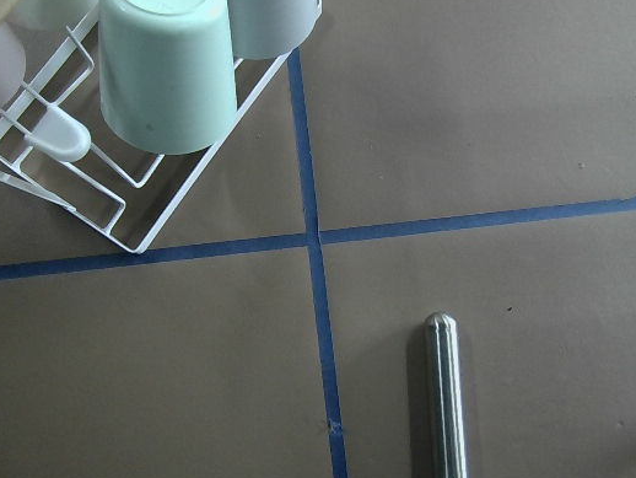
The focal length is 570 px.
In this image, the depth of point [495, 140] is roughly 422 millimeters.
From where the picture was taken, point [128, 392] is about 396 millimeters away.
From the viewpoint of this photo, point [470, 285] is 409 millimeters away.
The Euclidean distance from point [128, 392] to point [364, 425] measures 164 millimeters.
